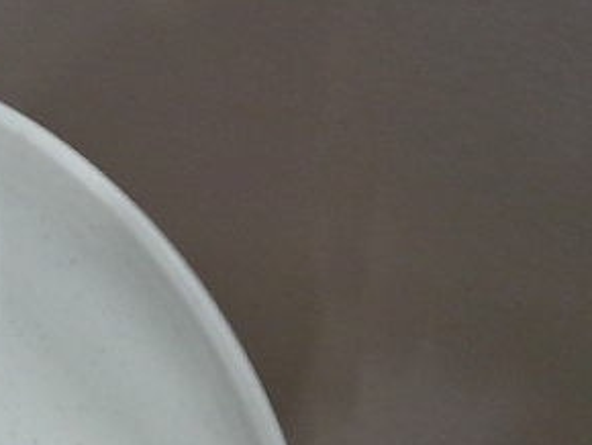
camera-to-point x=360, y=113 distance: 8.3 inches.
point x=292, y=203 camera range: 8.6 inches.
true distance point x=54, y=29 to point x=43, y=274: 2.9 inches.
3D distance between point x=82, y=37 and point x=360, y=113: 2.8 inches.
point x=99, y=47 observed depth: 8.9 inches.
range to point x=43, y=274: 7.3 inches.
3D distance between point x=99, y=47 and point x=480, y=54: 3.6 inches.
